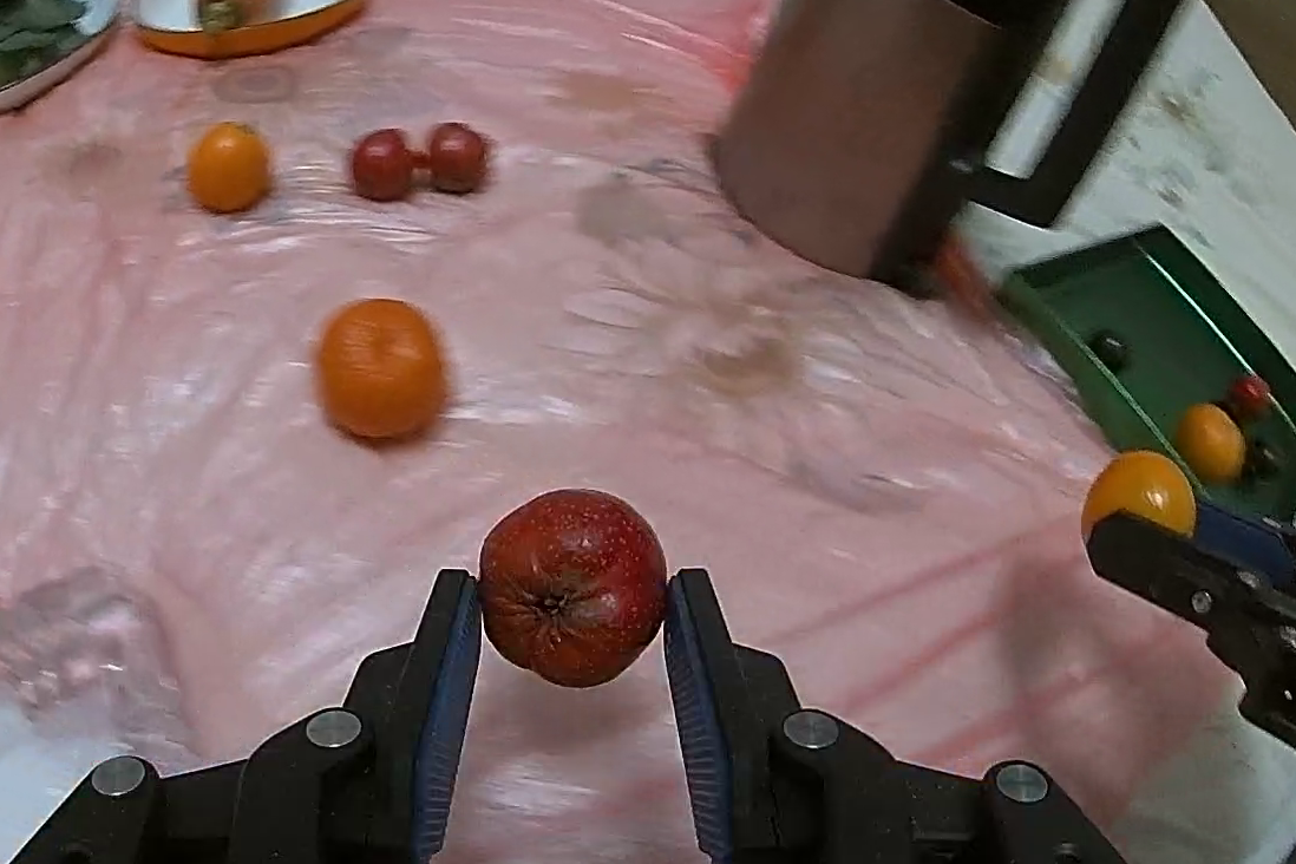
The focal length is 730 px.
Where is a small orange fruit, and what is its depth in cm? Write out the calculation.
Pixel: (374, 361)
Edges: (373, 299), (387, 440)
Apparent size = sqrt((387 - 373)^2 + (440 - 299)^2) = 142 px
Physical size ≈ 4.6 cm
Distance from the camera = focal length * physical size / apparent size = 730 * 4.6 / 142 = 23.6 cm
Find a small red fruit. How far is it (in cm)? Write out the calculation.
Pixel: (571, 569)
Edges: (572, 490), (572, 686)
Apparent size = 686 - 490 = 196 px
Physical size ≈ 3.2 cm
Distance from the camera = focal length * physical size / apparent size = 730 * 3.2 / 196 = 11.9 cm
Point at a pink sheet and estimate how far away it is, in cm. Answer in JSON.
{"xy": [872, 479], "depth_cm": 24.9}
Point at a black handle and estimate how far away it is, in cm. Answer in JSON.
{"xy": [1082, 138], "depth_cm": 22.5}
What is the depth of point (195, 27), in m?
0.368
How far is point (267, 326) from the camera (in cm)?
25.7
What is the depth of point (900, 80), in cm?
27.9
